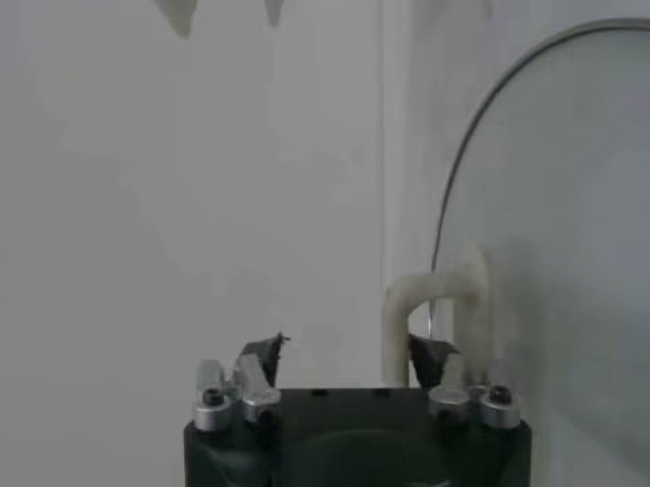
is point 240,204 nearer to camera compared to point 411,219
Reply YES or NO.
NO
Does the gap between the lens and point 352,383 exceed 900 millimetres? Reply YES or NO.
NO
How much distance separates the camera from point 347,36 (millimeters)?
544 millimetres
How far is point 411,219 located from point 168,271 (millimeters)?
311 millimetres
